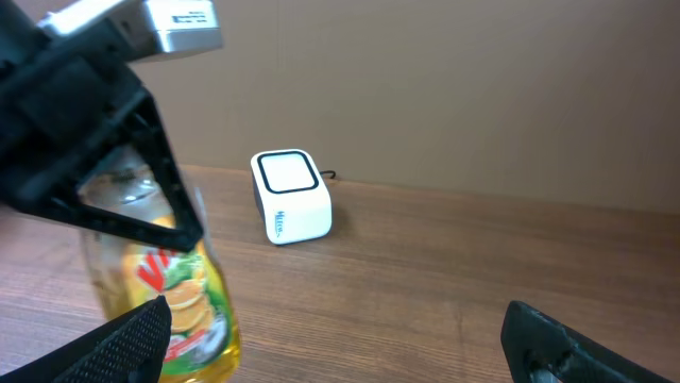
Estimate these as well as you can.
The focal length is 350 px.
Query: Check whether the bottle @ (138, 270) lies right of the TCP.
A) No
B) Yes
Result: A
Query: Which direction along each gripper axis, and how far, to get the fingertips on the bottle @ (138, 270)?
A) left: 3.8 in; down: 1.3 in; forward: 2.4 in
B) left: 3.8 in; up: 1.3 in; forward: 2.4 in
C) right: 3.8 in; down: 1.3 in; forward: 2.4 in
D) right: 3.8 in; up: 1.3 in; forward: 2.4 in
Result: A
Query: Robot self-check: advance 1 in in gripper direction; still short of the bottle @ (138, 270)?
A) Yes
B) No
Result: A
